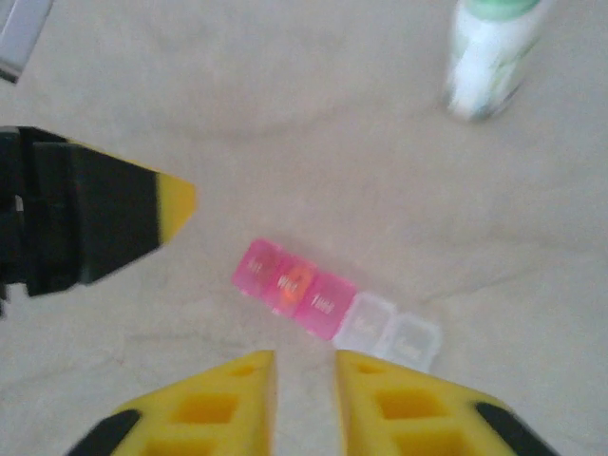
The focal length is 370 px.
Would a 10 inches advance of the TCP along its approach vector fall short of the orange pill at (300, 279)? No.
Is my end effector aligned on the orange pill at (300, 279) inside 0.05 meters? No.
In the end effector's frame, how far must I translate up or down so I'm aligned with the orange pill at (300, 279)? 2.8 inches down.
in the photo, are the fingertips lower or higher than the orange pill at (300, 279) Lower.
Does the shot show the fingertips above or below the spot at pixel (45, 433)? Above.
